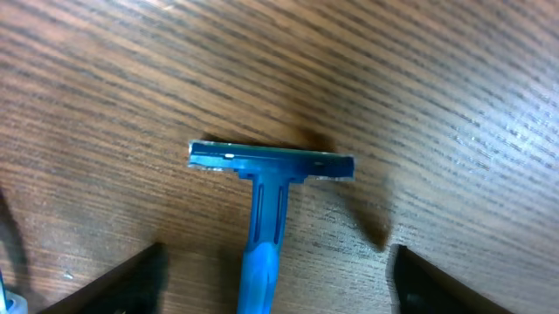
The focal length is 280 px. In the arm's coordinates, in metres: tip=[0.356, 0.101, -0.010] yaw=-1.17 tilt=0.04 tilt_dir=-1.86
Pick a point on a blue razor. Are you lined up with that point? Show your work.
Blue razor: at (265, 209)
Spot straight below the gripper: (276, 251)
Offset right in the picture ≈ -0.004 m
Offset up in the picture ≈ 0.028 m
Picture right, in the arm's axes = (cos(yaw), sin(yaw)) = (cos(-1.17), sin(-1.17)) = (0.390, -0.921)
Picture up, in the arm's axes = (-sin(yaw), cos(yaw)) = (0.921, 0.390)
Move = offset right × picture right + offset up × picture up = -0.004 × (0.390, -0.921) + 0.028 × (0.921, 0.390) = (0.024, 0.015) m
Goal = tip + move = (0.356, 0.101) + (0.024, 0.015) = (0.380, 0.116) m
Length of the move = √(0.024² + 0.015²) = 0.028 m
Lined up (within 0.02 m)? 0.028 ≥ 0.02, so no
